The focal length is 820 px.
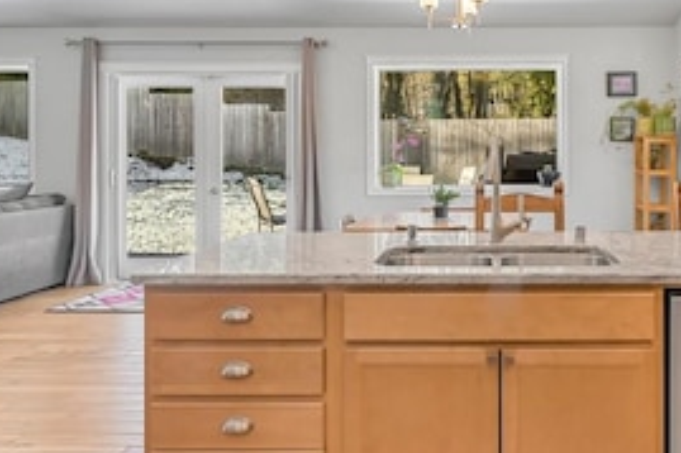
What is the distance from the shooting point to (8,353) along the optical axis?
200 inches

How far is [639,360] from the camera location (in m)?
2.06

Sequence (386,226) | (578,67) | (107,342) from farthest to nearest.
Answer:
1. (578,67)
2. (107,342)
3. (386,226)

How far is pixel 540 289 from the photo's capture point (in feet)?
6.81

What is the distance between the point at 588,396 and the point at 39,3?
5.88 meters

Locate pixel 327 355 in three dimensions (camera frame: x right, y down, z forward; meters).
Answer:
(-0.02, 0.33, 2.22)

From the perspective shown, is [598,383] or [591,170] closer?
[598,383]

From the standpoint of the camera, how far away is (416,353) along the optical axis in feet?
7.09

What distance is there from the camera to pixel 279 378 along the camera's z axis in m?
2.25

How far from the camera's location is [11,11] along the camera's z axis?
693 cm

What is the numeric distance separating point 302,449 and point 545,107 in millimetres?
5053

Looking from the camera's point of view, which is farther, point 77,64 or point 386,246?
point 77,64

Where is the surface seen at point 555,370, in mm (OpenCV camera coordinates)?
(560, 372, 2099)

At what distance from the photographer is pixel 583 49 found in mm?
6474

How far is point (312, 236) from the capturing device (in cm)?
303

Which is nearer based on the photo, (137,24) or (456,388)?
(456,388)

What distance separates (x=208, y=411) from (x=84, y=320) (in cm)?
378

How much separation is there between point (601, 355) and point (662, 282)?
0.25 metres

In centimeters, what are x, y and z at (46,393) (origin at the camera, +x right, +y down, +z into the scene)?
(-133, 76, 426)

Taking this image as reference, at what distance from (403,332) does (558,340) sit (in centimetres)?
40

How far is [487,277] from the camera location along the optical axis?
2078mm

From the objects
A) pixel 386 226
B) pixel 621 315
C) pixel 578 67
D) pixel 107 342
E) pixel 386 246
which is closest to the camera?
pixel 621 315

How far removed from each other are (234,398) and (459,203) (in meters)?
4.35
